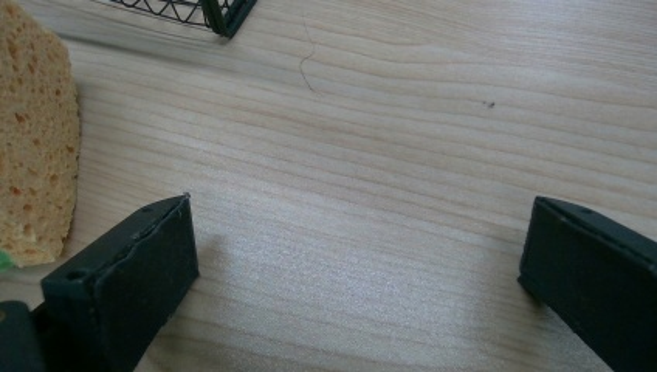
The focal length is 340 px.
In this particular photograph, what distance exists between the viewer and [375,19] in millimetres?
143

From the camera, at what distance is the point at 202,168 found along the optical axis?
11.2cm

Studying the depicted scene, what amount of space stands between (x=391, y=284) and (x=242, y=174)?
58 millimetres

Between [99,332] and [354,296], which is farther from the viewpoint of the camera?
[354,296]

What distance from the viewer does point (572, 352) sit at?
0.286 feet

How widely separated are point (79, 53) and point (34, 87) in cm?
4.8

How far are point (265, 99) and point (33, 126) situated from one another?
0.069 meters

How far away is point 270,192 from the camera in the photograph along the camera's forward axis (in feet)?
0.354

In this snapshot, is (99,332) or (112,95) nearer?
(99,332)

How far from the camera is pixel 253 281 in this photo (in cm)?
9.6

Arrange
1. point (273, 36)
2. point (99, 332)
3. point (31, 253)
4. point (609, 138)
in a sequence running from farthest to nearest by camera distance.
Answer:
point (273, 36), point (609, 138), point (31, 253), point (99, 332)

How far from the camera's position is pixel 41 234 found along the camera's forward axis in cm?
8.9

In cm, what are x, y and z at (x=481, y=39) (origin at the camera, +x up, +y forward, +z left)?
(6.0, 13.7, -6.3)

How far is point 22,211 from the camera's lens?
0.084 m

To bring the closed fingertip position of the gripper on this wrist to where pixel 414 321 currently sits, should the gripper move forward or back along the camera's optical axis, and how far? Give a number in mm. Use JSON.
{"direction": "back", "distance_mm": 21}

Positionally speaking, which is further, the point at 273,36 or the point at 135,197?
the point at 273,36

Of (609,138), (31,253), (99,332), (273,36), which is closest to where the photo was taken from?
(99,332)

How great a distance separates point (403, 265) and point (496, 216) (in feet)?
0.111

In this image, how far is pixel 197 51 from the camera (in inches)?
5.33

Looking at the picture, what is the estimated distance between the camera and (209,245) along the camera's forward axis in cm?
10.1

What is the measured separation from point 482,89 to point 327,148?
2.50 inches

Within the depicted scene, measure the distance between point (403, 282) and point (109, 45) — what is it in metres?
0.147

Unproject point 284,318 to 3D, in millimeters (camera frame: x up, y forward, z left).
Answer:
(-36, 92, 12)

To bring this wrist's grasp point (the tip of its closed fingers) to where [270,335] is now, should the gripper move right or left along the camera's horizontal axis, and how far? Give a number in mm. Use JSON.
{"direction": "left", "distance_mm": 24}

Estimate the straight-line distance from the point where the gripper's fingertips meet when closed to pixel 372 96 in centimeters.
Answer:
4.4

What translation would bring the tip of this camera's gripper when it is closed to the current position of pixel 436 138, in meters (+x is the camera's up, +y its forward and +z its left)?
(0.025, 0.004, -0.029)

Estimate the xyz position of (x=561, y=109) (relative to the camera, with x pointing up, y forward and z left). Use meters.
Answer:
(0.028, 0.121, -0.085)
